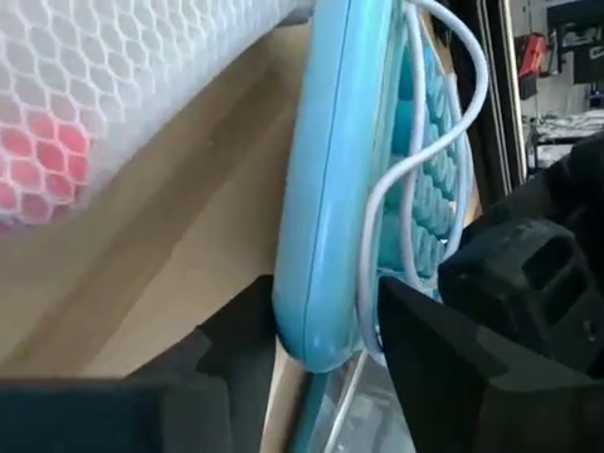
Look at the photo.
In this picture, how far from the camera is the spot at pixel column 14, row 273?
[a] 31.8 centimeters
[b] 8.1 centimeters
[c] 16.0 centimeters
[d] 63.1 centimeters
b

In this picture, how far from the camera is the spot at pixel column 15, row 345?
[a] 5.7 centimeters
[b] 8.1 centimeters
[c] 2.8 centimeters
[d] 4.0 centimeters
b

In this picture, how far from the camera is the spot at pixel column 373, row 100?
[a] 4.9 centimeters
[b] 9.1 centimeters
b

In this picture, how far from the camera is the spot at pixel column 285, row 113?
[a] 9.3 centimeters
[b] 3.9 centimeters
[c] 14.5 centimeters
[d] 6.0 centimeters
c

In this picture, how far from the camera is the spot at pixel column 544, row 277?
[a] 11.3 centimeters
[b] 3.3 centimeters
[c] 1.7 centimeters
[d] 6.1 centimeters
a

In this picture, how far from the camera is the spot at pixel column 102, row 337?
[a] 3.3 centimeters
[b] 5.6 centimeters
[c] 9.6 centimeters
c

